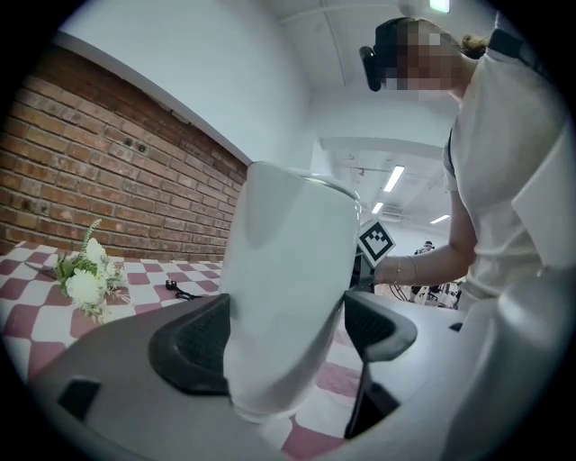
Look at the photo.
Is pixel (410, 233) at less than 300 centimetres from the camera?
no
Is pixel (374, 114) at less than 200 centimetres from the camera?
yes
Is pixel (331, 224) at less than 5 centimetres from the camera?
no
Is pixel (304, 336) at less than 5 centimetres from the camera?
no
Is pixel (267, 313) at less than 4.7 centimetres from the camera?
no
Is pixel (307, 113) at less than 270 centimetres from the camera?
yes
